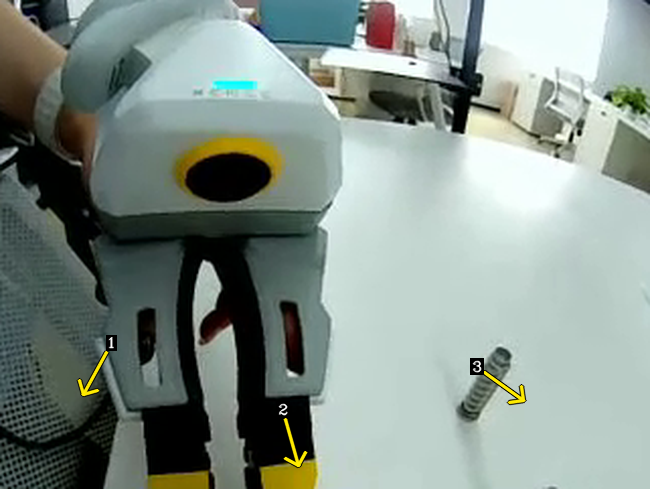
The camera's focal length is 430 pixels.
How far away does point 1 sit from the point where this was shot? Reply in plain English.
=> 9.1 inches, roughly.
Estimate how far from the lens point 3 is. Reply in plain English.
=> About 11.0 inches.
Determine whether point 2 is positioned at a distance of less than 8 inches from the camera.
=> Yes.
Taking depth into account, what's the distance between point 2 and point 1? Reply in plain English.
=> roughly 7.1 inches
